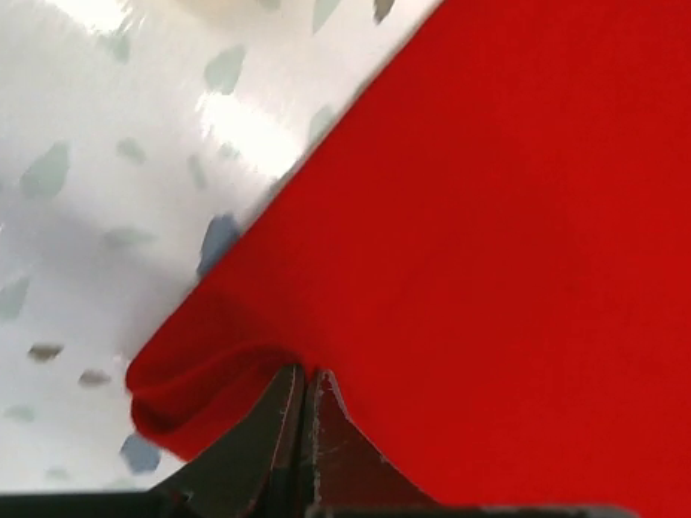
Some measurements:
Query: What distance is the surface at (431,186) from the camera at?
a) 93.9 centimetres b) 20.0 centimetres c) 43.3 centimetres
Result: b) 20.0 centimetres
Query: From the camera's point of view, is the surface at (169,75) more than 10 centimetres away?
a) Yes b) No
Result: a) Yes
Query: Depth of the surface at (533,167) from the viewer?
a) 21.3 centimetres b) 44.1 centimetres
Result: a) 21.3 centimetres
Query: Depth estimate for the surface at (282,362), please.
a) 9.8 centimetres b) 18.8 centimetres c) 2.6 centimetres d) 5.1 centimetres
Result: b) 18.8 centimetres
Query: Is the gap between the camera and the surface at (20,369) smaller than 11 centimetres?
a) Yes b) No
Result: b) No
